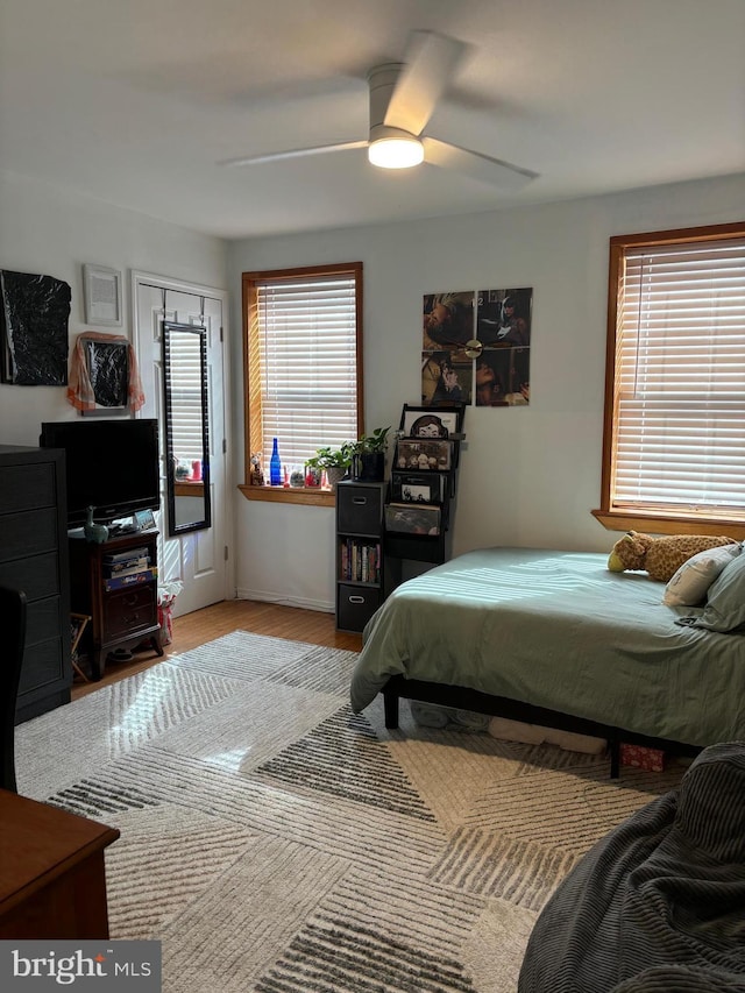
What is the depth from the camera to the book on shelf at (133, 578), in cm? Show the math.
Opposite edges: (104, 585), (157, 572)
Real size across the line of sight ~ 29.5 cm
Size in pixels = sqrt((157 - 104)**2 + (585 - 572)**2) = 55 px
Focal length ~ 750 px
Depth = focal length * real size / size in pixels = 750 * 29.5 / 55 = 402.3 cm
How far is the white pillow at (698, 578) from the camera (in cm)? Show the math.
Opposite edges: (663, 603), (743, 544)
Real size across the line of sight ~ 40.8 cm
Size in pixels = sqrt((743 - 663)**2 + (603 - 544)**2) = 99 px
Depth = focal length * real size / size in pixels = 750 * 40.8 / 99 = 309.1 cm
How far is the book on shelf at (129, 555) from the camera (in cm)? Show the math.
Opposite edges: (103, 559), (149, 554)
Real size across the line of sight ~ 24.8 cm
Size in pixels = sqrt((149 - 103)**2 + (559 - 554)**2) = 46 px
Depth = focal length * real size / size in pixels = 750 * 24.8 / 46 = 404.3 cm
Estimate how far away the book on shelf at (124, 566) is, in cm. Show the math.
Opposite edges: (104, 567), (149, 561)
Real size across the line of sight ~ 24.2 cm
Size in pixels = sqrt((149 - 104)**2 + (567 - 561)**2) = 45 px
Depth = focal length * real size / size in pixels = 750 * 24.2 / 45 = 403.3 cm
